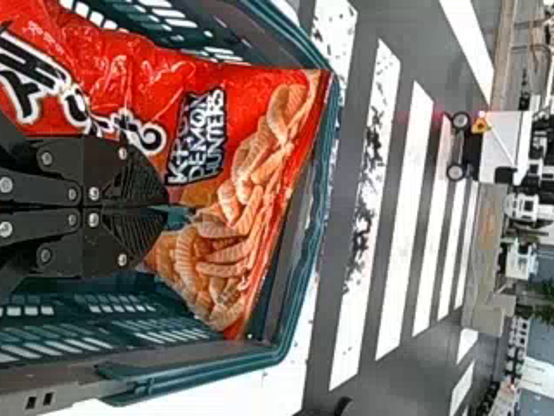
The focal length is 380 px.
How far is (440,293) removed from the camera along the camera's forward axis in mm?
4406

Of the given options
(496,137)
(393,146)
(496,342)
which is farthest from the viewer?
(496,342)

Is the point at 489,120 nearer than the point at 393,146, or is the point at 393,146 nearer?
the point at 393,146

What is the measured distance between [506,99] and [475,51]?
201.9cm

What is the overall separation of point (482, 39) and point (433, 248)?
2905mm

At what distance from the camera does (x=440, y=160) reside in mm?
3771

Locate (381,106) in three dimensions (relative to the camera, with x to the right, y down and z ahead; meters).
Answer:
(0.704, -0.682, 2.500)

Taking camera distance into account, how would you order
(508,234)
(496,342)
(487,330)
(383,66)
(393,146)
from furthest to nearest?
(496,342), (508,234), (487,330), (393,146), (383,66)

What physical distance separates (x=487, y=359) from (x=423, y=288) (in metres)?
7.35

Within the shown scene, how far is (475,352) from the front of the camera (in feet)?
24.16

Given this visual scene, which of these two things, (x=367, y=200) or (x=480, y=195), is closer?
(x=367, y=200)

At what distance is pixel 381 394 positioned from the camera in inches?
125.83

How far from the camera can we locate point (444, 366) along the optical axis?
5096 millimetres

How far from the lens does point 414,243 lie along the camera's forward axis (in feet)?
11.14

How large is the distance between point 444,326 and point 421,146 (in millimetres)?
2741

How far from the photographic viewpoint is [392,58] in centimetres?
254.6

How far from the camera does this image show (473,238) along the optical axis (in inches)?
222.95

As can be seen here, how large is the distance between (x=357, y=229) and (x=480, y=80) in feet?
12.37

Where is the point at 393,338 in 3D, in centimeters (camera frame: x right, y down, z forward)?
(102.6, 114.9, 326.7)

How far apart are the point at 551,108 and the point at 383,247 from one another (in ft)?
22.56

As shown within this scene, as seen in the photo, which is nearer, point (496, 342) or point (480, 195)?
point (480, 195)

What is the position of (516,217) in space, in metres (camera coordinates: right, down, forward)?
(5.104, 0.203, 7.821)

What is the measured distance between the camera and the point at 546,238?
12.59 metres
